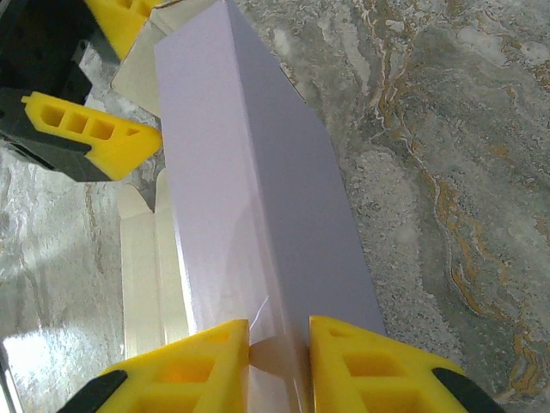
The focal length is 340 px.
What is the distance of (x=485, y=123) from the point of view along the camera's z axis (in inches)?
8.20

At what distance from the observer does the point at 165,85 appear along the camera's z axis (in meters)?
0.134

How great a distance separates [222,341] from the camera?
7.8 centimetres

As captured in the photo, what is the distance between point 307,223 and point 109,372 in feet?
0.289

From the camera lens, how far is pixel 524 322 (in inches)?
7.02

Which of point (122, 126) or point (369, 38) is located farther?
point (369, 38)

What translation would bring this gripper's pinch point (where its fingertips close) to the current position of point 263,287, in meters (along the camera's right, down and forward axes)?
(-0.005, -0.012, 0.004)

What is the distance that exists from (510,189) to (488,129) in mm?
40

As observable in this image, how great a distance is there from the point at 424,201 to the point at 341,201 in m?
0.053

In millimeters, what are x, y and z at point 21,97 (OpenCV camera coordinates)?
(-125, -53, 163)

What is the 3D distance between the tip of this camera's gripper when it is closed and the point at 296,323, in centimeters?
0.6

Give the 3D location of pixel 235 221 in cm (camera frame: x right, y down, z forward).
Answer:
(-1.3, 0.5, 10.7)

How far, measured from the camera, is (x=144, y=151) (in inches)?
7.45

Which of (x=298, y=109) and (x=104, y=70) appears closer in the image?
(x=298, y=109)

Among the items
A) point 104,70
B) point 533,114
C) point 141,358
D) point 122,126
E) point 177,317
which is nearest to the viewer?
point 141,358

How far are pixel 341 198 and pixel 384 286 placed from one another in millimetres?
63

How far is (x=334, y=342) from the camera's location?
0.075 m

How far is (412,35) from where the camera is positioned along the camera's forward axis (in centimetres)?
24.3

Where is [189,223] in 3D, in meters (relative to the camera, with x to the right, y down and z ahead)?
(-0.030, 0.006, 0.115)

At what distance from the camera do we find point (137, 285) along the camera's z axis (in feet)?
1.021

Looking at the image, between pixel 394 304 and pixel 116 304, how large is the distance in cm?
25.4

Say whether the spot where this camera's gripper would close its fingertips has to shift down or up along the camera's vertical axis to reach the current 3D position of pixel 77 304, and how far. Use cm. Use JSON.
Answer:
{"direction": "down", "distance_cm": 6.5}

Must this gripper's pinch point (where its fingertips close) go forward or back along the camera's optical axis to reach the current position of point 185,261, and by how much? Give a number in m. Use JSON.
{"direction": "forward", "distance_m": 0.020}

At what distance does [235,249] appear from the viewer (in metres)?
0.104

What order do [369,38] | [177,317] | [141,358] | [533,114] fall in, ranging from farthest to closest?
[177,317] → [369,38] → [533,114] → [141,358]

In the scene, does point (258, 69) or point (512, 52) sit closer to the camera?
point (258, 69)

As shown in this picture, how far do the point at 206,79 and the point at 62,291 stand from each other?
1.118 ft
